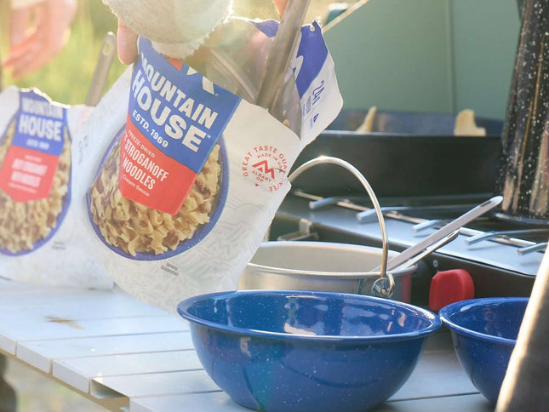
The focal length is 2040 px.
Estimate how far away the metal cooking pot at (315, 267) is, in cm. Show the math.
Endpoints: (249, 263), (412, 275)
Real size ~ 11.6 cm
Size in pixels = sqrt((412 - 249)**2 + (275 - 263)**2) = 163 px
Distance from the camera = focal length * real size / size in pixels = 2040 * 11.6 / 163 = 145.2 cm
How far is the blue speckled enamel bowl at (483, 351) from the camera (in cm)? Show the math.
Endpoints: (491, 298), (492, 406)
Real size ~ 6.9 cm
Size in pixels = sqrt((492 - 491)**2 + (406 - 298)**2) = 108 px
Distance from the camera = focal length * real size / size in pixels = 2040 * 6.9 / 108 = 130.3 cm
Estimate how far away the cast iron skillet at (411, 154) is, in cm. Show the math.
Endpoints: (302, 153), (500, 158)
Real size ~ 17.0 cm
Size in pixels = sqrt((500 - 302)**2 + (158 - 153)**2) = 198 px
Distance from the camera = focal length * real size / size in pixels = 2040 * 17.0 / 198 = 175.2 cm
